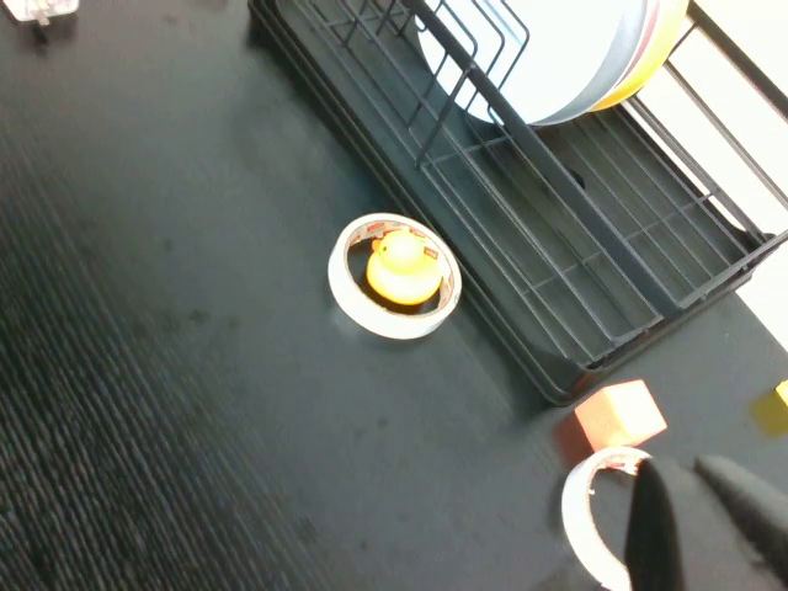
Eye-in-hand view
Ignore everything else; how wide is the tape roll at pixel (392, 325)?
8.9 cm
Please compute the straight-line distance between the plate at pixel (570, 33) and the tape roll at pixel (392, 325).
28.3 cm
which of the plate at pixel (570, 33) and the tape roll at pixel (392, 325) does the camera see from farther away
The plate
